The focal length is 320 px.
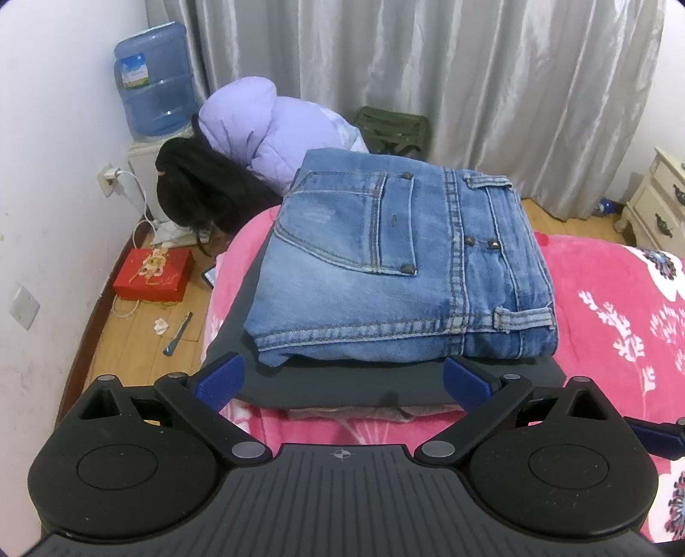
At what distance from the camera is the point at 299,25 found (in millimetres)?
828

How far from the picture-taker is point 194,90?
97.9 cm

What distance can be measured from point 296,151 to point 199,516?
0.701m

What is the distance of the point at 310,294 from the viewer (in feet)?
0.723

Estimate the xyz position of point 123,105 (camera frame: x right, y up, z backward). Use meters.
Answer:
(-0.847, 0.675, -0.878)

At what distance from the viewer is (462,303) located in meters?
0.199

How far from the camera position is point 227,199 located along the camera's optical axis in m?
0.610

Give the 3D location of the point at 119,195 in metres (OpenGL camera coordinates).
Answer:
(-0.885, 0.338, -1.010)

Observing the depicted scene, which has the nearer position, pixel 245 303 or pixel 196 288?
pixel 245 303

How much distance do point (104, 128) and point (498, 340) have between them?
1.300 m

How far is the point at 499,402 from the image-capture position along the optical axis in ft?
0.249

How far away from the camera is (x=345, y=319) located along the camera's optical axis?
203 mm

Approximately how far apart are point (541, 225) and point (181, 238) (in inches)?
60.17

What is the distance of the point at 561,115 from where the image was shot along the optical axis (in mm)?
998

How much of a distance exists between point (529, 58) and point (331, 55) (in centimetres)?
75.7

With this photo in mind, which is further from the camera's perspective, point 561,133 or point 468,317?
point 561,133

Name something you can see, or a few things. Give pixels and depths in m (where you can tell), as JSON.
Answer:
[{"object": "black garment", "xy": [201, 193], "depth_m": 0.630}, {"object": "water bottle", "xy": [152, 82]}, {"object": "pink flowered bed blanket", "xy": [608, 309], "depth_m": 0.339}, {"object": "dark grey folded garment", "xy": [343, 381], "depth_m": 0.208}, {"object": "red box", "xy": [152, 274], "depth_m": 0.960}, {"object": "green stool", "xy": [394, 133], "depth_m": 1.151}]

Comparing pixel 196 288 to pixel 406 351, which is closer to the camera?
pixel 406 351
